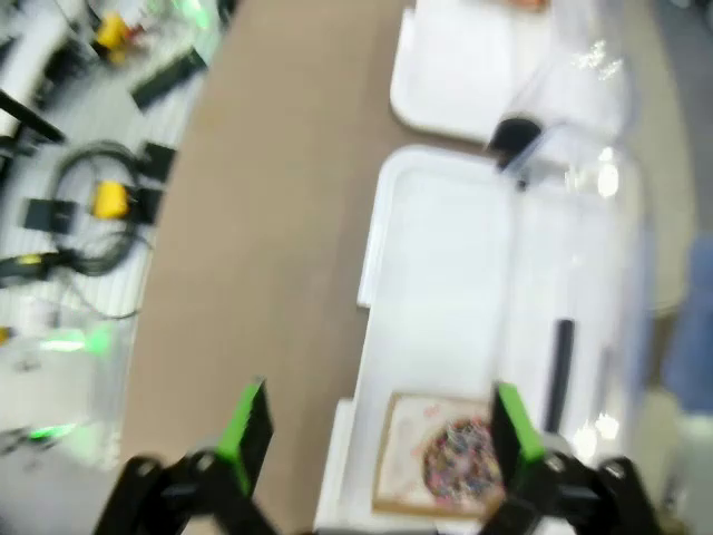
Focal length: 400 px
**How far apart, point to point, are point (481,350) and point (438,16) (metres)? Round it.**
Approx. 0.45 metres.

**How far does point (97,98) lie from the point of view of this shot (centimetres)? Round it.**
Approx. 64 centimetres.

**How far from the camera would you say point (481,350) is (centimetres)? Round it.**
Approx. 42 centimetres.

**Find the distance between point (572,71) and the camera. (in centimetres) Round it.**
Approx. 47 centimetres.

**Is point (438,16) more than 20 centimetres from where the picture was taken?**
Yes.

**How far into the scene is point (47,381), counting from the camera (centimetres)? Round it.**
Approx. 43 centimetres.

